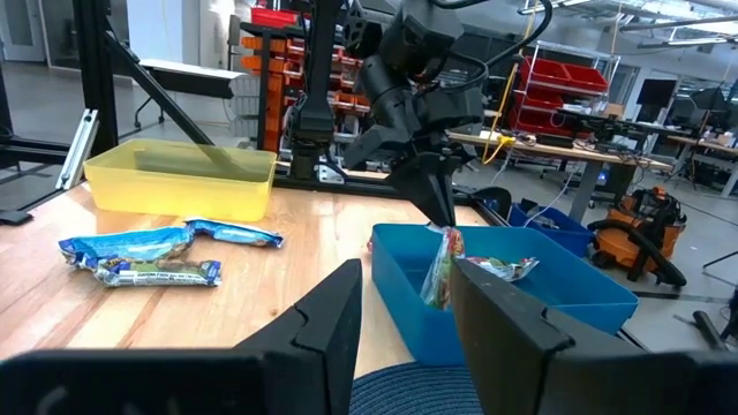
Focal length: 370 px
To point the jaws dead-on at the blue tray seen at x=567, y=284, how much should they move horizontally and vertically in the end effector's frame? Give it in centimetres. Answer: 24.0 centimetres to the right / 20.3 centimetres down
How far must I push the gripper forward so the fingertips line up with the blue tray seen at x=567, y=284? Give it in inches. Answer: 12.5 inches
